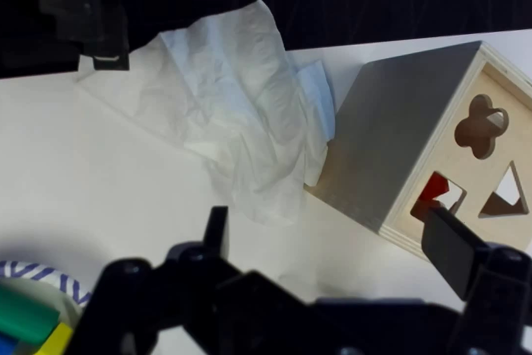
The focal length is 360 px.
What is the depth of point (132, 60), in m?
0.292
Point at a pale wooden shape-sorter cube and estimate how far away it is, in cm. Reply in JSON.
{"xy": [413, 91], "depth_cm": 28.4}
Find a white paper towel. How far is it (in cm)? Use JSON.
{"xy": [209, 90], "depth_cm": 31.1}
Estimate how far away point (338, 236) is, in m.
0.383
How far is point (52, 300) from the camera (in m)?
0.304
